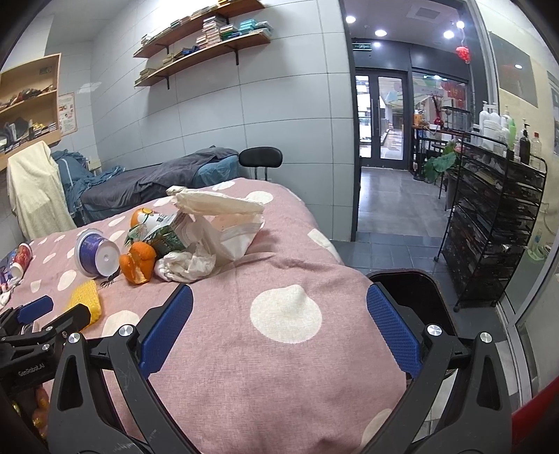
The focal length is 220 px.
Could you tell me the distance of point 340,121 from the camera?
1.173 m

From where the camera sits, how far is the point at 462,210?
35.73 inches

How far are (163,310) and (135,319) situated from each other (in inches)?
7.08

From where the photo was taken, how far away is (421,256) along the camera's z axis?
1.274 m

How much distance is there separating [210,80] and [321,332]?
1690 mm

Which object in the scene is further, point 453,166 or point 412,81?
point 412,81

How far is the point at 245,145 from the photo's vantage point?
144.0cm

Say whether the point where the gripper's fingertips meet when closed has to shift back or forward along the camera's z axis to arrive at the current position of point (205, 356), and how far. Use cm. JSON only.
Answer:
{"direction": "forward", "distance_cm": 1.9}

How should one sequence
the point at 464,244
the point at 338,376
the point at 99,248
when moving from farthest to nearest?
1. the point at 464,244
2. the point at 99,248
3. the point at 338,376

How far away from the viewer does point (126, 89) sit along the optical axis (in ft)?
4.787

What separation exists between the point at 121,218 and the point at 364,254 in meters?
1.395

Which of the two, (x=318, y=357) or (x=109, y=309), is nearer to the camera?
(x=318, y=357)

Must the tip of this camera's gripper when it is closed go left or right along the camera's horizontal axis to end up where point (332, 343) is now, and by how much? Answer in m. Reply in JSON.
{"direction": "right", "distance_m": 0.044}

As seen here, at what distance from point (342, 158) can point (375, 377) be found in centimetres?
130.3

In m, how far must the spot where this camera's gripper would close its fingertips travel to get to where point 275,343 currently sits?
0.068

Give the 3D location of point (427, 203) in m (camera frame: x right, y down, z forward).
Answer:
(1.916, -0.294, 2.328)

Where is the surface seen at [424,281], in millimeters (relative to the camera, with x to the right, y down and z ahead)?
(360, 139, 440)

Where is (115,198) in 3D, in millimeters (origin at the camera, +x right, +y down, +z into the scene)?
(-1087, -182, 1094)

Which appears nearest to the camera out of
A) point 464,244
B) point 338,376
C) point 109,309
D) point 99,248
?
point 338,376

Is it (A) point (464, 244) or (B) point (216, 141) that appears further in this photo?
(B) point (216, 141)

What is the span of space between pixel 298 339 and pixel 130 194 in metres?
1.204

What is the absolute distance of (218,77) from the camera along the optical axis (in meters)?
1.233

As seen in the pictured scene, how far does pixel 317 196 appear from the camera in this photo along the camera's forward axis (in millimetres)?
1466

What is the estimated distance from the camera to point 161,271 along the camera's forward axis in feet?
0.903

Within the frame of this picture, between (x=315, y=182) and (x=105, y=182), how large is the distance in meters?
1.972

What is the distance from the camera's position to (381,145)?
380.1 cm

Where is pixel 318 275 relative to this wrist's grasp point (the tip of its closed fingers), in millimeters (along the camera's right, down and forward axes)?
(41, 19, 106)
